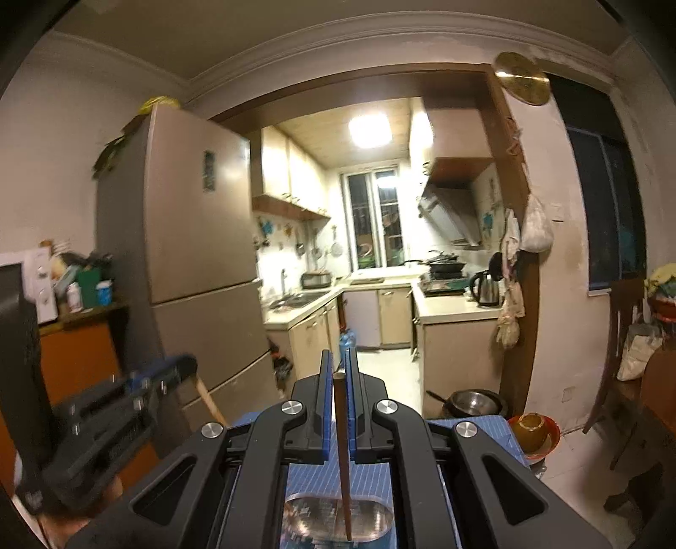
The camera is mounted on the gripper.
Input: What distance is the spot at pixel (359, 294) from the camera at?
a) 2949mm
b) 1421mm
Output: a
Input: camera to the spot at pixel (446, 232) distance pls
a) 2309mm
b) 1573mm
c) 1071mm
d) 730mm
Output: a
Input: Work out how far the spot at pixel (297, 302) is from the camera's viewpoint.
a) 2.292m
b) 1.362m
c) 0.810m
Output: a
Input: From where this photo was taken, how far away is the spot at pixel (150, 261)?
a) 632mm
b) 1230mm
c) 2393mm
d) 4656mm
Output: a
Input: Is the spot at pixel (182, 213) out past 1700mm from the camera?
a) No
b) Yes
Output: a
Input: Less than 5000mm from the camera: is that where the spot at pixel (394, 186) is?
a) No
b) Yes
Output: b
